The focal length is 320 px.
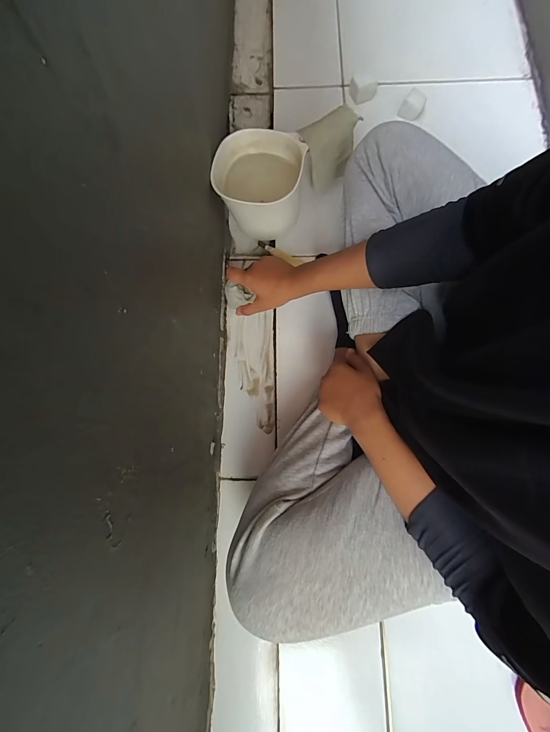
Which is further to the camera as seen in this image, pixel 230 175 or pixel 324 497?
pixel 230 175

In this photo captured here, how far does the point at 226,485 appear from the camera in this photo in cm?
52.4

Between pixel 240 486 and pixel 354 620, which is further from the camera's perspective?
pixel 240 486

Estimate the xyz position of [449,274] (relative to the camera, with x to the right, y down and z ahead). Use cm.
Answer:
(18.7, -9.8, 34.3)

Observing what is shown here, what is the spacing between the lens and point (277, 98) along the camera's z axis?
2.315ft

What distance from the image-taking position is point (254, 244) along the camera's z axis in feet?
1.98

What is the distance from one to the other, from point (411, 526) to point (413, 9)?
3.960 feet

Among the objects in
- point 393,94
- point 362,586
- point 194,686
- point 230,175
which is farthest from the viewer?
point 393,94

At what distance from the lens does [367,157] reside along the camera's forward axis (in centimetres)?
44.0

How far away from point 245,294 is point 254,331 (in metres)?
0.10

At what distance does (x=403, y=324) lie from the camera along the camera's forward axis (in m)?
0.42

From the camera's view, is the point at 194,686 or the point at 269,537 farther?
the point at 194,686

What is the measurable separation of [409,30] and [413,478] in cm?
116.7

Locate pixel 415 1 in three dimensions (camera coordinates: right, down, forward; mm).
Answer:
(356, -921, 808)

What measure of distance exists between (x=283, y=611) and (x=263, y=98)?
0.91m

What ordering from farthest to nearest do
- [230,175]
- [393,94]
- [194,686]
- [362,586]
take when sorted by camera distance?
1. [393,94]
2. [230,175]
3. [194,686]
4. [362,586]

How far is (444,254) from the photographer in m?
0.34

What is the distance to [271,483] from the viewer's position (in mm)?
400

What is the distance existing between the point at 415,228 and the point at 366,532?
1.124 ft

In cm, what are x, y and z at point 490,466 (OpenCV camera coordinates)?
(14.6, 6.8, 21.7)

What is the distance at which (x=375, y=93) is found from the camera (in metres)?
0.67

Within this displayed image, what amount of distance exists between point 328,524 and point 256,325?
351 mm

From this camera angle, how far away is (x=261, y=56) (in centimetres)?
70.9
